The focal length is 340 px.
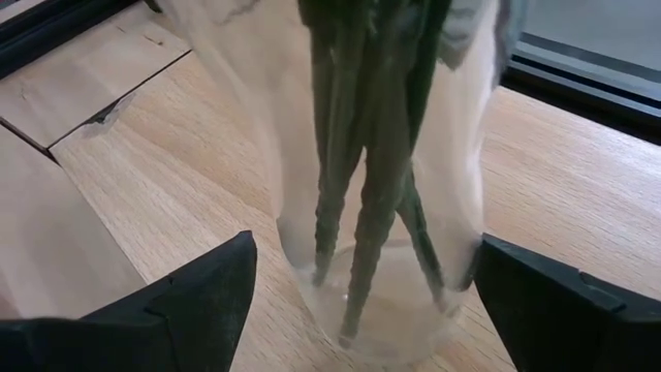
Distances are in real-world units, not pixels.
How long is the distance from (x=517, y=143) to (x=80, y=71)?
373 mm

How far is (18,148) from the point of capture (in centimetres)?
26.4

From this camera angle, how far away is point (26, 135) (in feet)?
0.887

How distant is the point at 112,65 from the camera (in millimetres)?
306

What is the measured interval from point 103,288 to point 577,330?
0.221 metres

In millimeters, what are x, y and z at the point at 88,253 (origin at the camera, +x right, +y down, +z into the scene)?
(-153, 41, 203)

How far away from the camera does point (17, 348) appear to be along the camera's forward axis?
0.035 metres

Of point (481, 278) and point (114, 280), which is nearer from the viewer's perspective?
point (481, 278)

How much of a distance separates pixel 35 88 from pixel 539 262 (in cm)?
41.0

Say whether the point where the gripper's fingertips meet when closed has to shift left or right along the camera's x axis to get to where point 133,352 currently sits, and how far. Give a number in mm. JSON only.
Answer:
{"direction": "left", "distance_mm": 41}

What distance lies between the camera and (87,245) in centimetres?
20.7

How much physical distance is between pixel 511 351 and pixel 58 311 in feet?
0.746

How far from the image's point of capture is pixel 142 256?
0.196m

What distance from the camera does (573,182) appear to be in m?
0.178

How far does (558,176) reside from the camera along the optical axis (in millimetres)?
181

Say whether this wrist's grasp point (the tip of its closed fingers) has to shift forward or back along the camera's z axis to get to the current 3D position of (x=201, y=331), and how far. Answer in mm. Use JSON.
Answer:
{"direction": "back", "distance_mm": 39}

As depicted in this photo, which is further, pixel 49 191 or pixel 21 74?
pixel 21 74

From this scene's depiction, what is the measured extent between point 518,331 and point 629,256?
116 mm

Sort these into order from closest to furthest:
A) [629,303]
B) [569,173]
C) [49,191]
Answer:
[629,303] < [569,173] < [49,191]

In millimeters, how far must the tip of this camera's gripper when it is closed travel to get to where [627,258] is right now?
132

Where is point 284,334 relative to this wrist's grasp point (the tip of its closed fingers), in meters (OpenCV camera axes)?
(-0.036, 0.052, 0.050)

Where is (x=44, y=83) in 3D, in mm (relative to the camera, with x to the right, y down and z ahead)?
(-270, -95, 306)

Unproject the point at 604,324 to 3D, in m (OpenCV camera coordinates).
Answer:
(0.047, 0.025, 0.059)

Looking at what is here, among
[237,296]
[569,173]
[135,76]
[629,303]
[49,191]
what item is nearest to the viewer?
[629,303]

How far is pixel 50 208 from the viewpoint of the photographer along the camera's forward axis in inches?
8.93

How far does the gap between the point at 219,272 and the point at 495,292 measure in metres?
0.072

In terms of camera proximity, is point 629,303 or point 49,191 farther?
point 49,191
